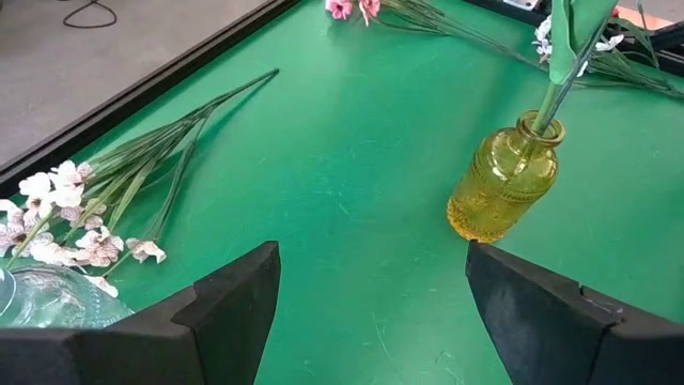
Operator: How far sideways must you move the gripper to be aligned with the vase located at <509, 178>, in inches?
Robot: right by 4.4
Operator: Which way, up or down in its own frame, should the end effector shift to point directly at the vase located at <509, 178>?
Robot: down
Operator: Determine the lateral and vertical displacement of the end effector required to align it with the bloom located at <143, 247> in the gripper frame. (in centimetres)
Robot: left by 17.9 / down by 8.3
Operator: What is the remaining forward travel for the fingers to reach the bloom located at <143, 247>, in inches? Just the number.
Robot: 6.2
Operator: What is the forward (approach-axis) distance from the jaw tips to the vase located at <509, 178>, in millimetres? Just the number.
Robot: 152
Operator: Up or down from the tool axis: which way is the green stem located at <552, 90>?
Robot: up
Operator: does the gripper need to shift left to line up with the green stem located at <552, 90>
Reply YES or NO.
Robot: NO
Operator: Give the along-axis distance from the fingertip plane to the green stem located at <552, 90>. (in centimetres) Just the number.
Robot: 12.3
